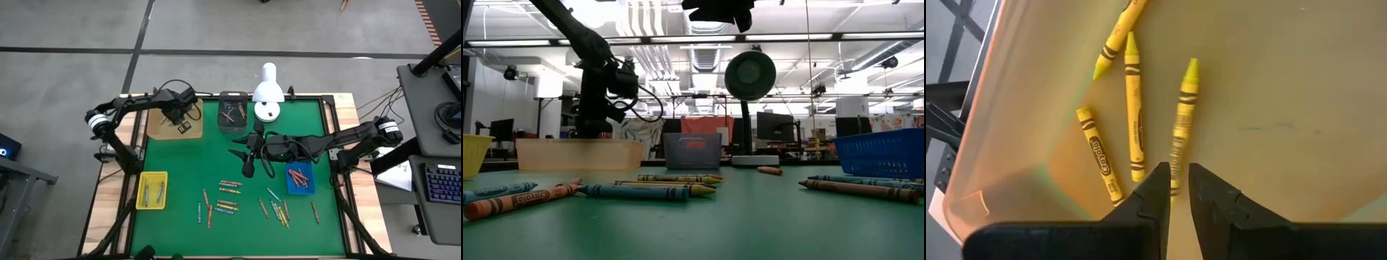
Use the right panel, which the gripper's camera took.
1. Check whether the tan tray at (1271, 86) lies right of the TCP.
Yep
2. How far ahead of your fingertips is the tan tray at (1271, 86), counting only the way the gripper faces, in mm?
23 mm
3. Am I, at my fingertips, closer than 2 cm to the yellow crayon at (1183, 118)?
Nope
